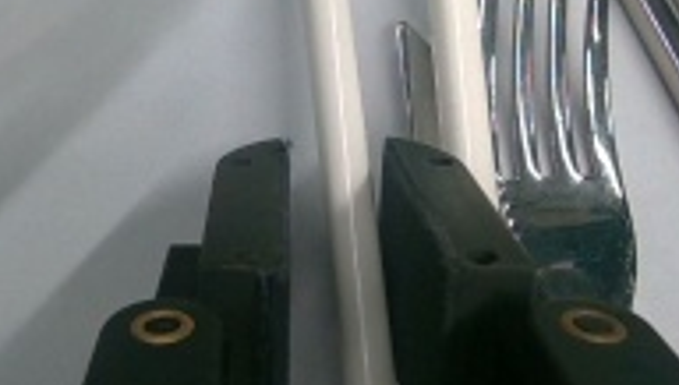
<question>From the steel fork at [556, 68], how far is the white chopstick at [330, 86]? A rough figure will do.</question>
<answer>0.05 m.</answer>
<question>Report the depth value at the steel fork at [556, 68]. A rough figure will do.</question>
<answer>0.13 m.</answer>
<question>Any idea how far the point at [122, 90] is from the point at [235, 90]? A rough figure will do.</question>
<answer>0.02 m.</answer>
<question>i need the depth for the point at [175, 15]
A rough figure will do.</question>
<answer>0.12 m.</answer>
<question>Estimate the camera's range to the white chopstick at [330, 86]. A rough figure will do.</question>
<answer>0.10 m.</answer>
